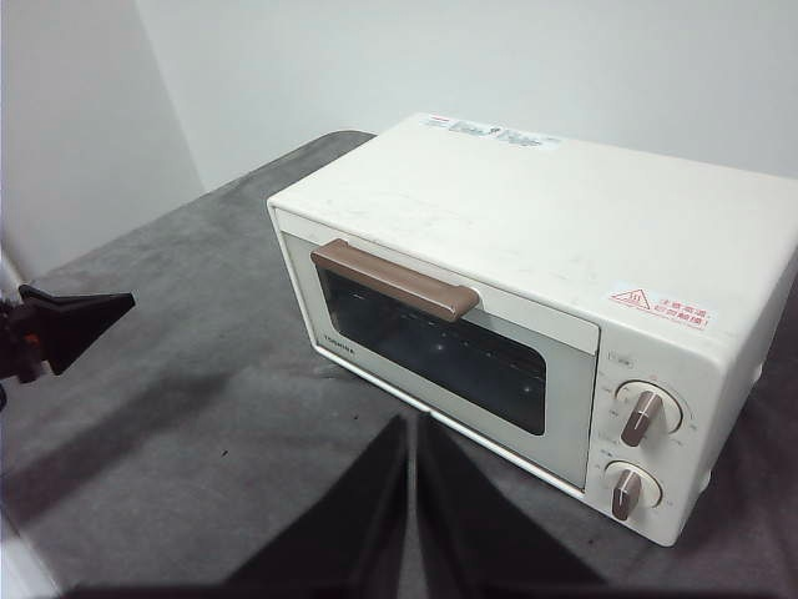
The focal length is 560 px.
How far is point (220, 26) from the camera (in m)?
1.136
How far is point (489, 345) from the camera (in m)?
0.393
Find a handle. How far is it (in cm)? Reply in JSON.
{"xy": [444, 300], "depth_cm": 36.0}
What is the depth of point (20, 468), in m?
0.529
